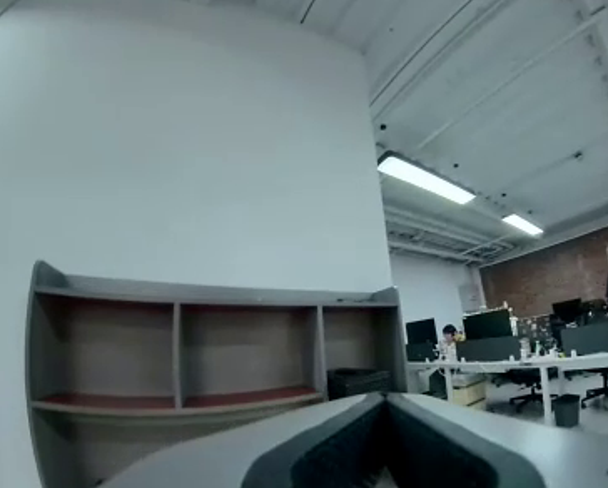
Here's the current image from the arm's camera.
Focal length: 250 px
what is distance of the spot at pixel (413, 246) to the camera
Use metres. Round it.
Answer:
4.00
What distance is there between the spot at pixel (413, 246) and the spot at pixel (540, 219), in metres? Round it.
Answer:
2.33
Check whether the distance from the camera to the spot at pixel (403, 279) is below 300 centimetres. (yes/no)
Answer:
no
